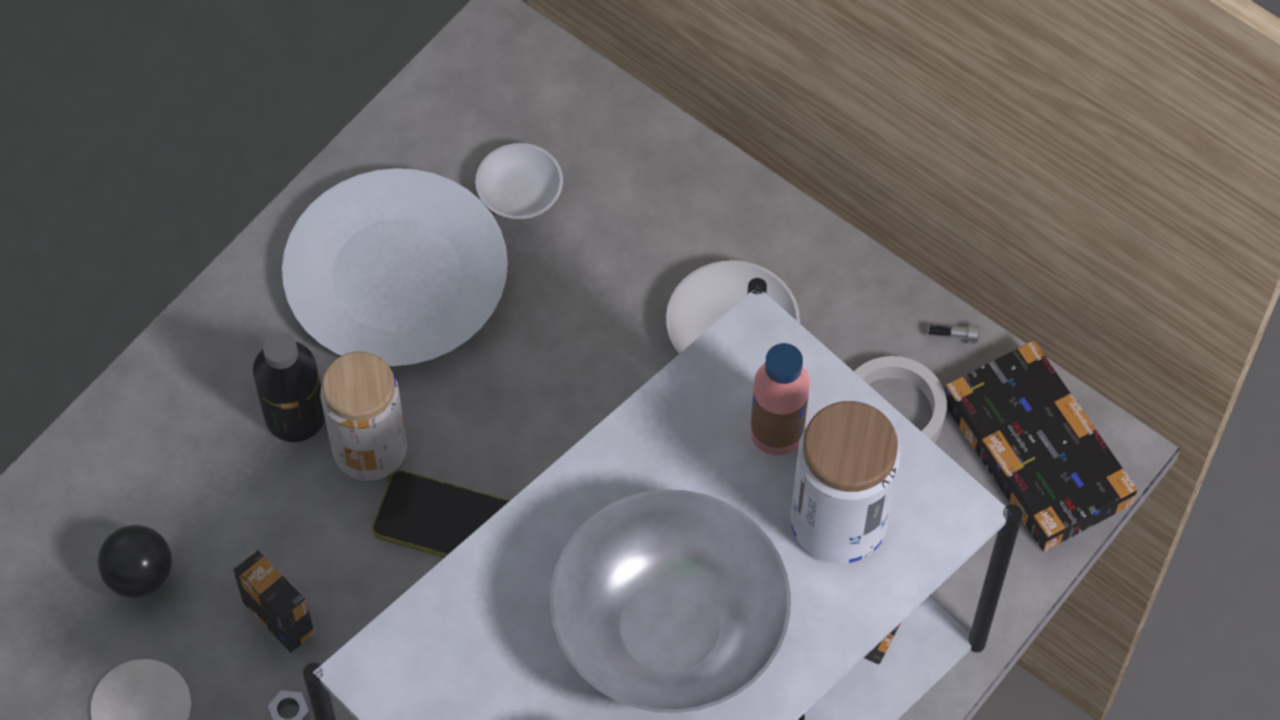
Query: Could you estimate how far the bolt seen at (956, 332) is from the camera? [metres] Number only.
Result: 2.83
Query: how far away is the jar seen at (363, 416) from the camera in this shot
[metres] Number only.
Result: 2.65
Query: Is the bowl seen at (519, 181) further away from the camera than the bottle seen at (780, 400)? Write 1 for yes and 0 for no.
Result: 1
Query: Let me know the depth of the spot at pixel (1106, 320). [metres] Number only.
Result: 2.84
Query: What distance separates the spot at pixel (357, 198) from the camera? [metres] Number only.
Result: 2.89
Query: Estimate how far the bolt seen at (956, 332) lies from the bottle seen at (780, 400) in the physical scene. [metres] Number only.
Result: 0.49
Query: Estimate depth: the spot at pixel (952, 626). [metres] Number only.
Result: 2.70
